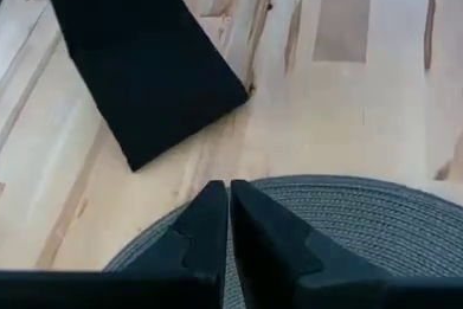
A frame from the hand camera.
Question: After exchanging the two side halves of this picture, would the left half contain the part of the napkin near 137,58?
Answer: no

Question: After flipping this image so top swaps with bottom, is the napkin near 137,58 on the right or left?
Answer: left

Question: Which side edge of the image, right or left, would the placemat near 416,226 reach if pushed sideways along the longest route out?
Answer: left

